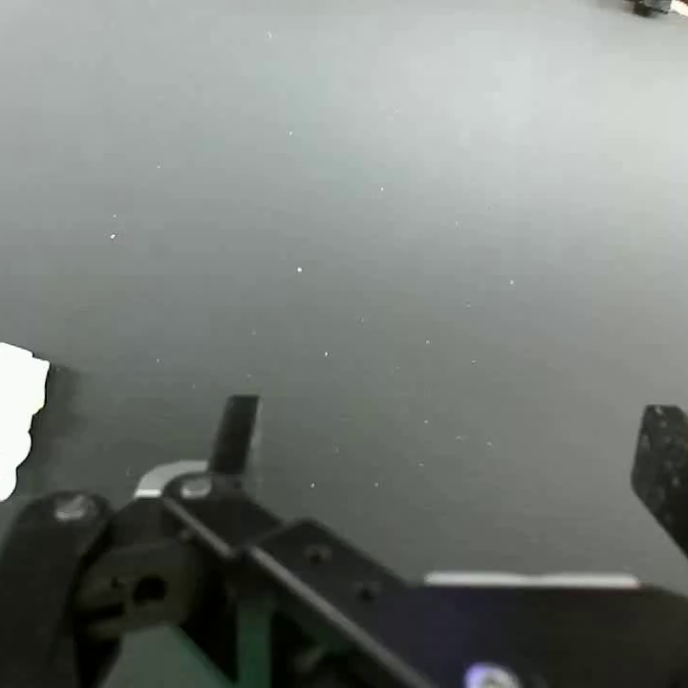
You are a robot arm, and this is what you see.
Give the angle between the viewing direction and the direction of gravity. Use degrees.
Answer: Approx. 14°.
